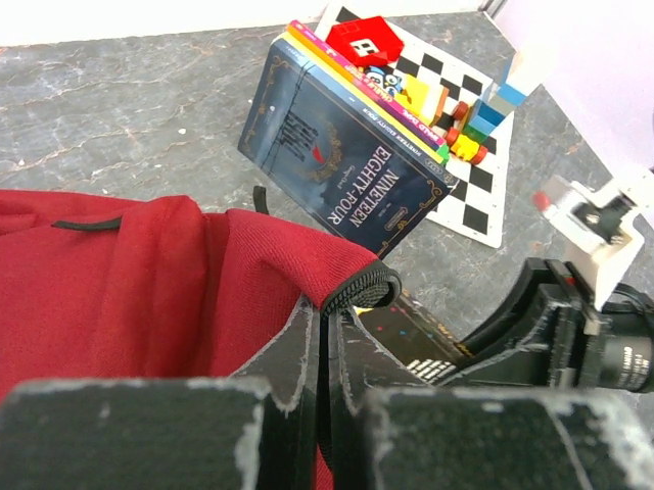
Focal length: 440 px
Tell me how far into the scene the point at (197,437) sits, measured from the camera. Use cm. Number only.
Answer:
3.1
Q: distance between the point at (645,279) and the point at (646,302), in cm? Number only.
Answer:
44.4
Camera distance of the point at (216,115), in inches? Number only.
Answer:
20.5
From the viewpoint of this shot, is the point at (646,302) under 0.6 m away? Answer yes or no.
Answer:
yes
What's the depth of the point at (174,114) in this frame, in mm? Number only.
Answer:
503
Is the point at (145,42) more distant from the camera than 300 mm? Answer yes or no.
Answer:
yes
